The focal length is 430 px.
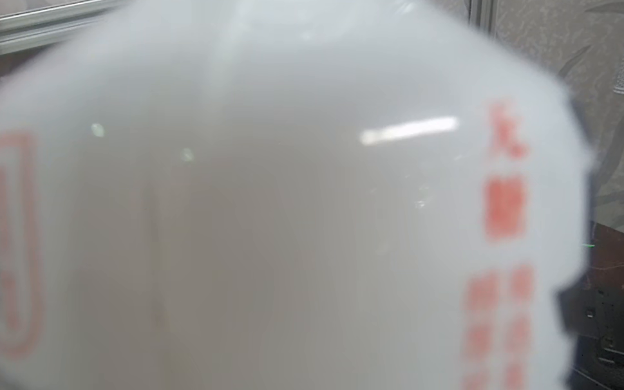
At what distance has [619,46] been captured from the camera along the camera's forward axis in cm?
67.3

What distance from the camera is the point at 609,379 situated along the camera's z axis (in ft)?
0.777

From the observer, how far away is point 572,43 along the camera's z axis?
72.3 centimetres

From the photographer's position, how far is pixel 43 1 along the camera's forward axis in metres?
0.441

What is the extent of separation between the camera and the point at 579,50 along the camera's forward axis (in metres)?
0.718
